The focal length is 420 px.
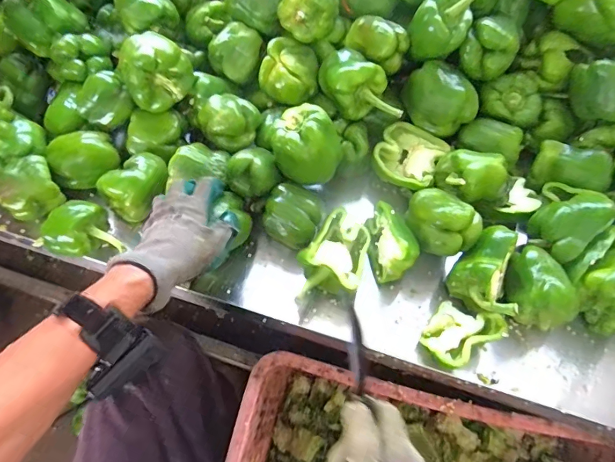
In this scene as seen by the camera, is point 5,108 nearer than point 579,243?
No

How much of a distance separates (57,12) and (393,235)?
54.7 cm

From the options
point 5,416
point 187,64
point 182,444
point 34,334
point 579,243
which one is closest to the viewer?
point 5,416

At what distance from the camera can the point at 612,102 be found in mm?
533

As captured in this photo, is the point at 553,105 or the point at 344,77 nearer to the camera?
the point at 344,77

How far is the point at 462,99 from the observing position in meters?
0.535

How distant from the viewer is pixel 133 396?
1.293 ft

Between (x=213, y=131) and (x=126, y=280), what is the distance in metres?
0.262

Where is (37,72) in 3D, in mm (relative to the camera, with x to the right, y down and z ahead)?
(-400, -235, 627)

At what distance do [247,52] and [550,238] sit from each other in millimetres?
461

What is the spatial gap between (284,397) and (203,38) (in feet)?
1.978

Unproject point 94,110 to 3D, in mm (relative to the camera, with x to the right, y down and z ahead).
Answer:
(-284, -160, 563)

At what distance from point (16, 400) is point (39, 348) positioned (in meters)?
0.039

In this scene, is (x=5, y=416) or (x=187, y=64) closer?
(x=5, y=416)

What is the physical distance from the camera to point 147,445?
0.388 meters

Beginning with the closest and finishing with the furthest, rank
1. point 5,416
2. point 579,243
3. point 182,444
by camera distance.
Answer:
1. point 5,416
2. point 182,444
3. point 579,243

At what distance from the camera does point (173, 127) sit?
1.919 ft

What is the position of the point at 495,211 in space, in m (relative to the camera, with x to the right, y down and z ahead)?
(0.245, -0.026, 0.552)

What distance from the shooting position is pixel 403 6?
57.0 cm

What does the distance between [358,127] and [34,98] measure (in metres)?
0.497

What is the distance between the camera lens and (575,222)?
492 millimetres

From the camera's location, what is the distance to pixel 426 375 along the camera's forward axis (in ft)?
1.621

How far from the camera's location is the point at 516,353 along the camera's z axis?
0.498 metres
